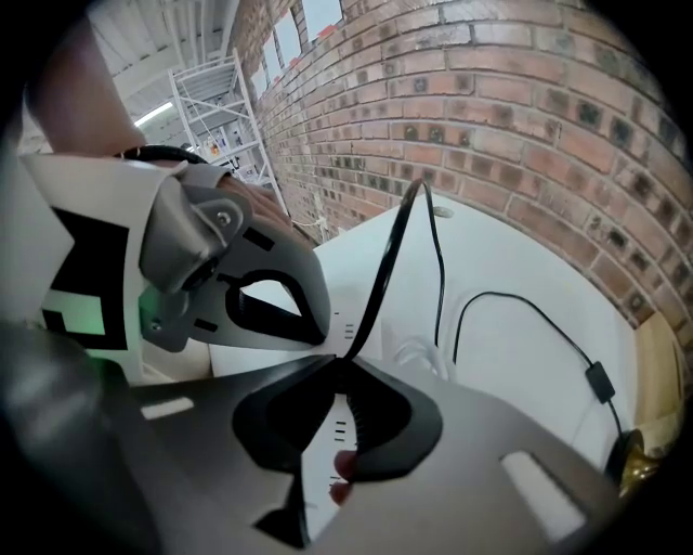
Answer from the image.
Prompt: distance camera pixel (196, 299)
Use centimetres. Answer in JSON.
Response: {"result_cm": 7}

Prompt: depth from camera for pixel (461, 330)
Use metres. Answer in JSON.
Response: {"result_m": 0.16}

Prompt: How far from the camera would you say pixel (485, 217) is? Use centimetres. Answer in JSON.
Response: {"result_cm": 30}

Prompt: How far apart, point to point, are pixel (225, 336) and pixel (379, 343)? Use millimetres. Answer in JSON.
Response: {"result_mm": 128}

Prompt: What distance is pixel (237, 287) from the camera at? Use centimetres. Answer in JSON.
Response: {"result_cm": 8}

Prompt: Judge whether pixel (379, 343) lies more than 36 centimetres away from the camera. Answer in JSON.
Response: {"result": false}

